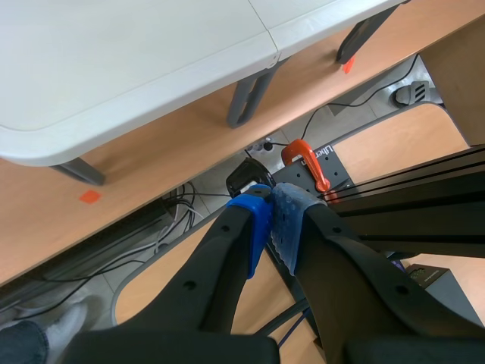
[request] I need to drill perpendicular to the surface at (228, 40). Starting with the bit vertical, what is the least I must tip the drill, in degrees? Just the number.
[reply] 4
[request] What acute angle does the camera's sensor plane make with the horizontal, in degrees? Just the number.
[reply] 15
